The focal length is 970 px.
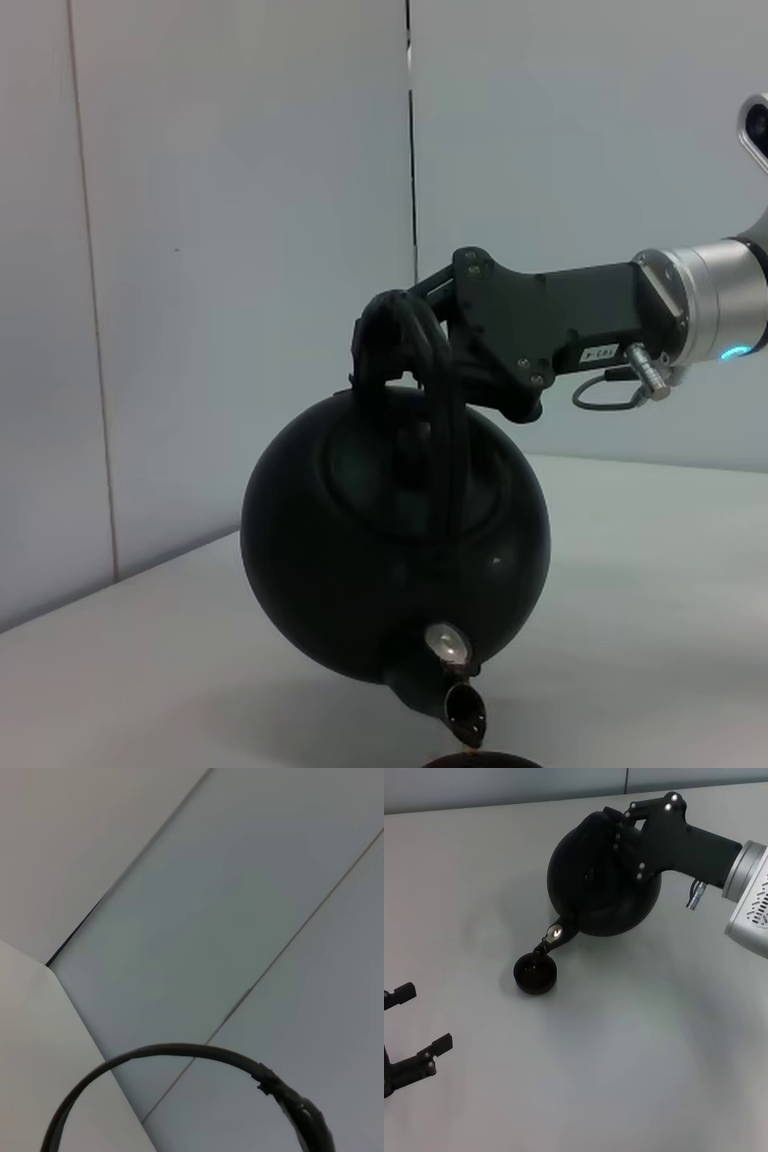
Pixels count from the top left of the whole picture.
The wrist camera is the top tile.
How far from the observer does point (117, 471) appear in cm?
64.9

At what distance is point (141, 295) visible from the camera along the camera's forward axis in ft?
2.171

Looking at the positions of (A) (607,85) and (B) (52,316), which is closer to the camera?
(B) (52,316)

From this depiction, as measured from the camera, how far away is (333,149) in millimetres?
850

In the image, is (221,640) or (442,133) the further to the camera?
(442,133)

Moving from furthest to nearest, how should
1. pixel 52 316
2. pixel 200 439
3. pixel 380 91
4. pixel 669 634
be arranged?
pixel 380 91, pixel 200 439, pixel 52 316, pixel 669 634

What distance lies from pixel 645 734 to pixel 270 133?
54.1 centimetres

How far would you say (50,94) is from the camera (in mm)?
594

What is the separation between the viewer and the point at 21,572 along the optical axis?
23.16 inches

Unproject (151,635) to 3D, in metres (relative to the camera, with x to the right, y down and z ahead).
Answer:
(-0.129, 0.140, 0.543)

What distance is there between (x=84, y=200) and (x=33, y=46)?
0.308 feet

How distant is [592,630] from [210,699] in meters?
0.203

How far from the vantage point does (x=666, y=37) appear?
32.87 inches

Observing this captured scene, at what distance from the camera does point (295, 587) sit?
0.352 meters

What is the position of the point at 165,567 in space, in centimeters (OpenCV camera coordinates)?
(-14.9, 12.5, 66.3)

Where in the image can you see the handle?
(412, 360)

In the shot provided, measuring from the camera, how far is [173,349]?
2.262 feet

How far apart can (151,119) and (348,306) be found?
27.0 centimetres
